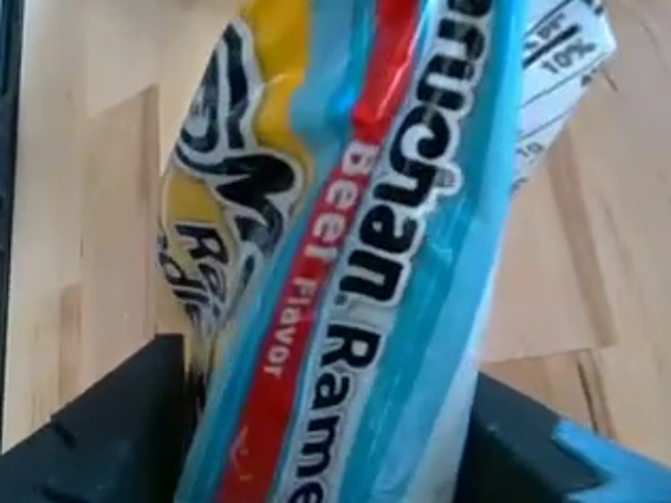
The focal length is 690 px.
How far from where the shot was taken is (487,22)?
0.213ft

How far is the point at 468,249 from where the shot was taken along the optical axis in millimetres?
70

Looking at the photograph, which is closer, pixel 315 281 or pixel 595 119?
pixel 315 281

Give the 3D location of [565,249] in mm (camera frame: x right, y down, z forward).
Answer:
(50, 0, 162)

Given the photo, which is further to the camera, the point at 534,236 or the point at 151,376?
the point at 534,236

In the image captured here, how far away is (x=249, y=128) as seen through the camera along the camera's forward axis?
0.233 ft

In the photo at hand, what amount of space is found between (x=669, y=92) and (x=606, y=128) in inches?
0.53

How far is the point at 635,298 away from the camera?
0.501 feet

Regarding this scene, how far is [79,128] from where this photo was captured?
0.274 m

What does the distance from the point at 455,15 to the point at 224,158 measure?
2.7 cm

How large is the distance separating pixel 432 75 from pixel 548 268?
107 millimetres

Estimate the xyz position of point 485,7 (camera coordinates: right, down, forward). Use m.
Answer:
(0.013, -0.022, 0.064)

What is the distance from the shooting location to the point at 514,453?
7.1cm

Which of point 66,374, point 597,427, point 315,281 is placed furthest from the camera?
point 66,374

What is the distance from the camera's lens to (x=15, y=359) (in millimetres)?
267

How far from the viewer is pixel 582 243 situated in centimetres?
16.0

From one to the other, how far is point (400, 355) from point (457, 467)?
0.050ft

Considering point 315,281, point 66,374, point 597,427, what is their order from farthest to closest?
point 66,374
point 597,427
point 315,281

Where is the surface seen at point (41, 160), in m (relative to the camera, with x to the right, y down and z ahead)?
(-0.129, -0.040, 0.286)

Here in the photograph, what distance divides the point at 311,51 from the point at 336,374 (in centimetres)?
3.2

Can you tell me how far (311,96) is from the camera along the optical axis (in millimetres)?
67

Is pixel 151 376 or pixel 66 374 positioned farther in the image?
pixel 66 374

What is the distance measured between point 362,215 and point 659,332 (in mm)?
103
